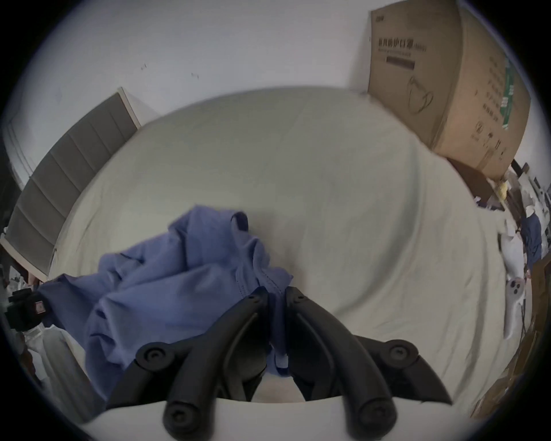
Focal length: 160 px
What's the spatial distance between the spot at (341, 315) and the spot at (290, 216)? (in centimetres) 12.7
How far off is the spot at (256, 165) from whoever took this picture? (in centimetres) 26.2
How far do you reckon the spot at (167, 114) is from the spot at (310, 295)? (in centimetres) 119.4
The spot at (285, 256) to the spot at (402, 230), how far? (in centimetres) 15.4
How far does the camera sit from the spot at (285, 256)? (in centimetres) 17.3
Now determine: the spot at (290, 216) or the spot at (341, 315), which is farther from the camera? spot at (290, 216)
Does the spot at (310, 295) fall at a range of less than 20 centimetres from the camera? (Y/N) Y
